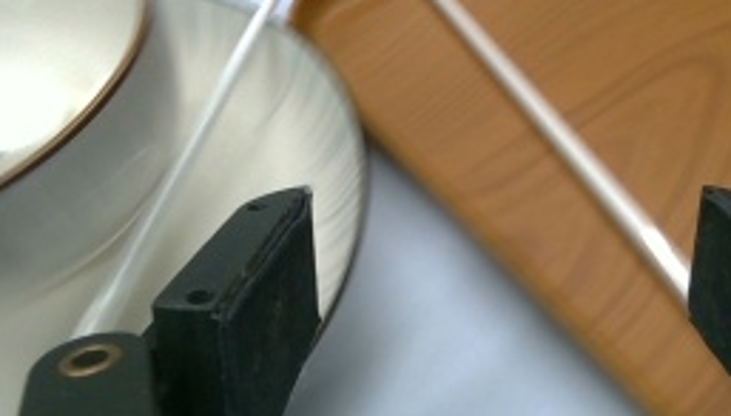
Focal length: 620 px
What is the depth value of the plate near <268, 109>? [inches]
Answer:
The plate near <268, 109> sits about 8.2 in away.
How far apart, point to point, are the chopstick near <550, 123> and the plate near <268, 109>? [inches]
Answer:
It comes to 3.7 in.
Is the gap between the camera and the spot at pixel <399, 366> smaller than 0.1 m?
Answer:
Nope
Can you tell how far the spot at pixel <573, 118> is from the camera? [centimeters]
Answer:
20.4 cm from the camera.
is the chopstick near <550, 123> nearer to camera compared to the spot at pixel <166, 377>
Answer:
Nope
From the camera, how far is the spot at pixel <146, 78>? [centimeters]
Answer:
Somewhere near 14.6 cm.
